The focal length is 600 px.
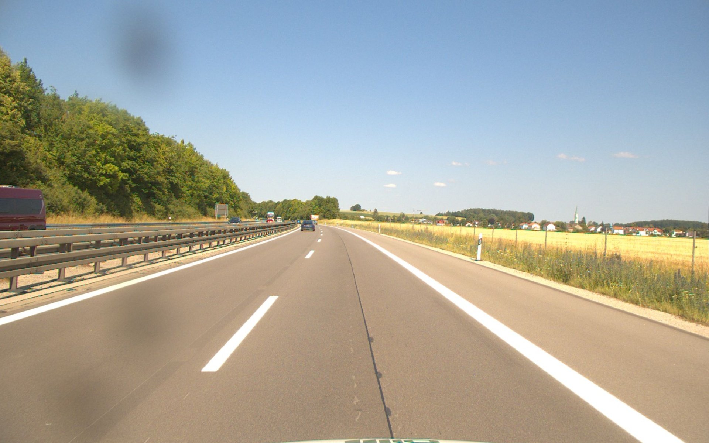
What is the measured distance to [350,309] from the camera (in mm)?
10373

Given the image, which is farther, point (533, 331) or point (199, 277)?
point (199, 277)

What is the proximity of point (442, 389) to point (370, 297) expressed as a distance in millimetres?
6250

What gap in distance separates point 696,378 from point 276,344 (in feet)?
15.2

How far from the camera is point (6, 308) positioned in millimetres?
10023

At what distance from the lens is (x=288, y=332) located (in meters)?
8.05

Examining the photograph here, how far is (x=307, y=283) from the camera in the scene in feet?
46.4

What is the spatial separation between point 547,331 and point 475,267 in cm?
1114

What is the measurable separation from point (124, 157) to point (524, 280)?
6292 cm

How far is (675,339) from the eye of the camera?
784 cm

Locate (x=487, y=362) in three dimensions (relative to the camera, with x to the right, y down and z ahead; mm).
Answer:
(1391, 1507, 6518)

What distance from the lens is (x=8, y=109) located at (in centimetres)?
5386

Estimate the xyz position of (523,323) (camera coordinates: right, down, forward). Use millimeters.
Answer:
(2434, 1505, 8882)

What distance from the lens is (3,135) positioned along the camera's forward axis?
45.0 metres

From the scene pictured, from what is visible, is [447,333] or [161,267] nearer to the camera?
[447,333]

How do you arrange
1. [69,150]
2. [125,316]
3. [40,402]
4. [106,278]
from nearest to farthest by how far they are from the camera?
[40,402]
[125,316]
[106,278]
[69,150]

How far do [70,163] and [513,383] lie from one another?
5841 cm

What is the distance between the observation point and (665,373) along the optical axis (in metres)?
6.09

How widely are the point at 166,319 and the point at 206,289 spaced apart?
3917mm

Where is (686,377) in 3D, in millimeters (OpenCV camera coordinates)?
(3246, 1518, 5940)

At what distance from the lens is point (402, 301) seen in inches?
440

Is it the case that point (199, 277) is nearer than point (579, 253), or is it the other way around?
point (199, 277)

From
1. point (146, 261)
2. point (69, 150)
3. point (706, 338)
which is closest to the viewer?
point (706, 338)
